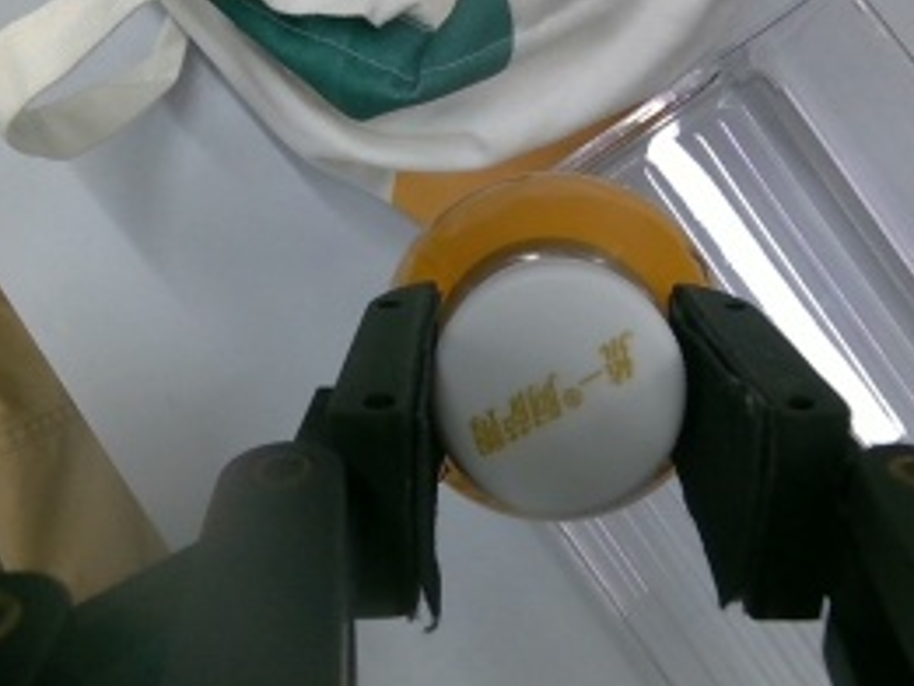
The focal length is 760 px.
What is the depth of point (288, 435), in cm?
30.9
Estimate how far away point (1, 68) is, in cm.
21.3
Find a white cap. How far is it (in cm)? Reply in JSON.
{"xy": [562, 386], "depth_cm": 8.8}
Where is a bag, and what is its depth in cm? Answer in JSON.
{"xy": [428, 36], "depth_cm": 22.0}
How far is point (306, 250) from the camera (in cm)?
30.5
